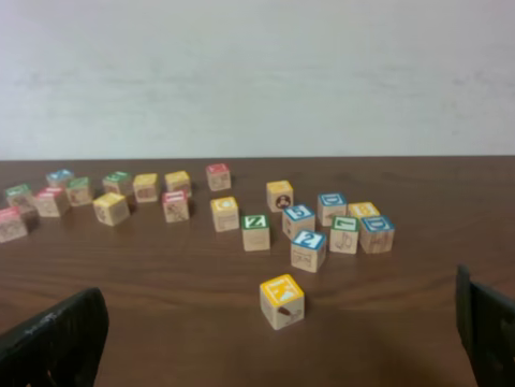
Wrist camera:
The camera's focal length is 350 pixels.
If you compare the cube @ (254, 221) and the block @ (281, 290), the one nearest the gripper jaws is the block.
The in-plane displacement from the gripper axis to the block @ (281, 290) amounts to 0.3 cm right and 13.4 cm down.
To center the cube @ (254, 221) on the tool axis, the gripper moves 2.7 cm left and 12.6 cm down.
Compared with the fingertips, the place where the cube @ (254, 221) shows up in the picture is higher.
